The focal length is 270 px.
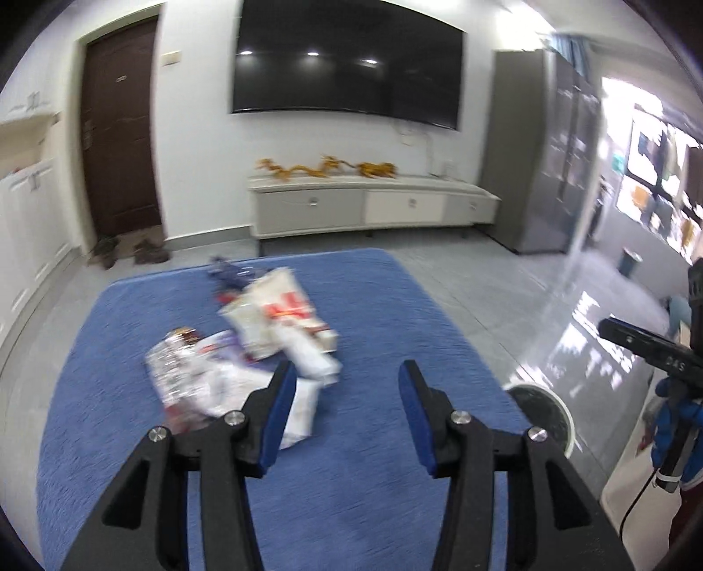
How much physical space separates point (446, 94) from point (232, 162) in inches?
59.12

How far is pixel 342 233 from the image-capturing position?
1.79 m

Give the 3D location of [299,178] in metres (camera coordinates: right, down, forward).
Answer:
(-0.268, -0.646, 1.383)

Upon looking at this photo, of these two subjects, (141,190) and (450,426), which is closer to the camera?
(450,426)

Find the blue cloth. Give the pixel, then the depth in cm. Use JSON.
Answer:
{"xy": [374, 483], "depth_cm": 19.3}

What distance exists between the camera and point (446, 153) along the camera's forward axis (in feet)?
5.79

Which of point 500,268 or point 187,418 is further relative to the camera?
point 500,268

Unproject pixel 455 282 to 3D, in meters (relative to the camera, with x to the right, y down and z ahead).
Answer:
(0.589, -0.073, 1.394)

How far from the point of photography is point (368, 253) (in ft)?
1.76

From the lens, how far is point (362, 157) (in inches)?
62.58

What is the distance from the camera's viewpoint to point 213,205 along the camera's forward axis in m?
1.45

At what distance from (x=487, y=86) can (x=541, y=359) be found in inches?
82.54

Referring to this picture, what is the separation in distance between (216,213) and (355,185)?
2.838ft

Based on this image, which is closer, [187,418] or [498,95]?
[187,418]

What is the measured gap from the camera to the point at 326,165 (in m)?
1.46

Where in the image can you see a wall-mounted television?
[346, 62]

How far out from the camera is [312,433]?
23.1 centimetres

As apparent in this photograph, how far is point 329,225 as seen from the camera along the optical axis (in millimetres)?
1501

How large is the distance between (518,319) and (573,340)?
367mm

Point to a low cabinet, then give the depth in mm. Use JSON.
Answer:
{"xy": [374, 207], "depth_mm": 1537}
